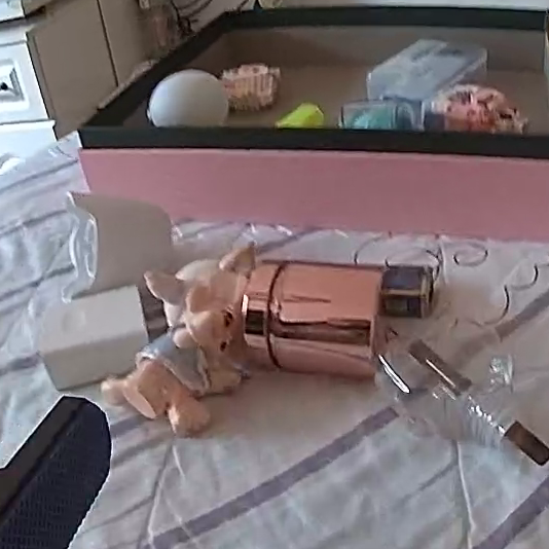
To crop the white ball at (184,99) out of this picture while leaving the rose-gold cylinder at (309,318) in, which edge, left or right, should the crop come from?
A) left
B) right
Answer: A
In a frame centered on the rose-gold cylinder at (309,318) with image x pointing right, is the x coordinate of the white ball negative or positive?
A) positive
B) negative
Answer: B
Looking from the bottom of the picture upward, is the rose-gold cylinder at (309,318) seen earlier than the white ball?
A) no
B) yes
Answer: B
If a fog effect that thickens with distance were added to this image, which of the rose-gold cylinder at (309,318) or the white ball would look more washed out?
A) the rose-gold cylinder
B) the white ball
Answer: B
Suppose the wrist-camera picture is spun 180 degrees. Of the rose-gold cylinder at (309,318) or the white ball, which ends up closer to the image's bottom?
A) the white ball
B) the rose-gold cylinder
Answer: A
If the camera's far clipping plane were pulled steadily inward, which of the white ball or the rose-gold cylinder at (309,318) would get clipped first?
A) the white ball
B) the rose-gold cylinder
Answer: A
